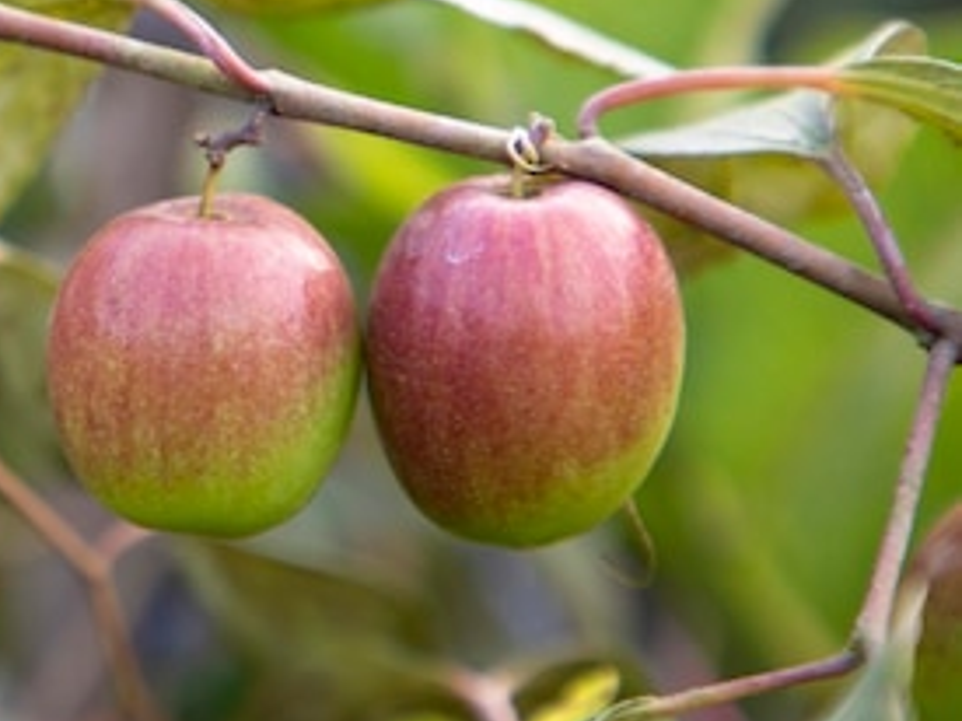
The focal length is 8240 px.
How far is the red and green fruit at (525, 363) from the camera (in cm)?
84.1
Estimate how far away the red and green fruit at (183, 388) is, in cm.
84.5
